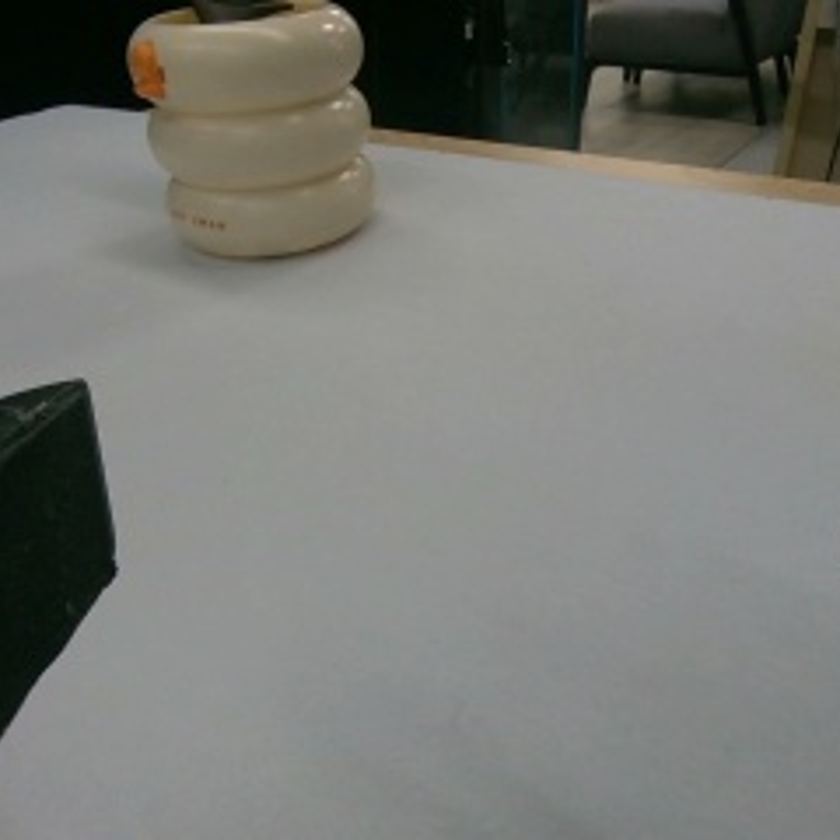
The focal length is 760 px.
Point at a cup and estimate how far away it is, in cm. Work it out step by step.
Location: (257, 134)
Edge pixels: (148, 137), (368, 116)
Size in pixels = sqrt((368 - 148)**2 + (137 - 116)**2) = 221 px
True size ~ 9.8 cm
Depth = focal length * true size / size in pixels = 760 * 9.8 / 221 = 33.7 cm
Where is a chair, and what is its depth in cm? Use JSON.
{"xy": [680, 43], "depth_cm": 292.9}
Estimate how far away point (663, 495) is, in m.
0.207
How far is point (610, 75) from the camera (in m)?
3.958
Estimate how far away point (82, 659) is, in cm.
17.2
